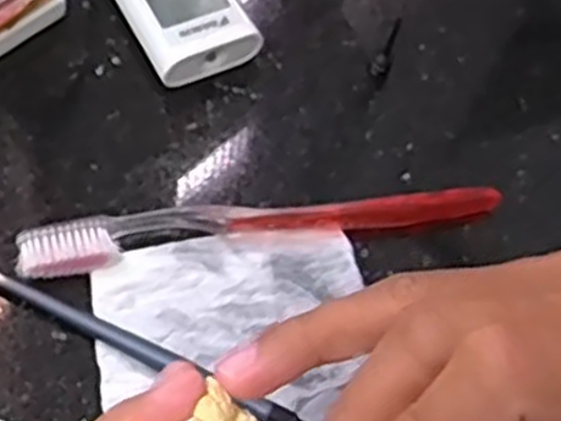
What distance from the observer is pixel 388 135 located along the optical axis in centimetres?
39.6

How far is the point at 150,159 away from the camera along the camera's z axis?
37.0 centimetres

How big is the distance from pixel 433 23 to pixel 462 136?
0.06 metres

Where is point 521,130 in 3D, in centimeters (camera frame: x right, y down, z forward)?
(10.0, -3.3, 40.7)

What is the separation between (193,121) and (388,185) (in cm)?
8.5

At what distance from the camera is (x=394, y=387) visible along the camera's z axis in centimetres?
20.8

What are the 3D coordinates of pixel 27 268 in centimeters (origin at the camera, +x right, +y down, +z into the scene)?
(-9.4, 2.1, 32.5)

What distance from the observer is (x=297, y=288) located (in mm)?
351

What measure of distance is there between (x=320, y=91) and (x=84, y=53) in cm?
10.4

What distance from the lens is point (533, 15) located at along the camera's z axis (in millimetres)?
437

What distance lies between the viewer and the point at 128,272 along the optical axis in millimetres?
339

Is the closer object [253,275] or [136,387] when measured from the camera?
[136,387]

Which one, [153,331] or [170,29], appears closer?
[153,331]

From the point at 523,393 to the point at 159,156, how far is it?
218mm

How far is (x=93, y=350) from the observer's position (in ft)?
1.06

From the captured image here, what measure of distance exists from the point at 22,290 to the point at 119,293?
36 mm

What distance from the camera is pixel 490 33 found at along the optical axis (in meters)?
0.43

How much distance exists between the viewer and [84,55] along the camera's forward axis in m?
0.39

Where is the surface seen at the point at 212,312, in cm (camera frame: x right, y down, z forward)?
(-2.6, 3.8, 33.8)

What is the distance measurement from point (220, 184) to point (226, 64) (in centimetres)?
5.7
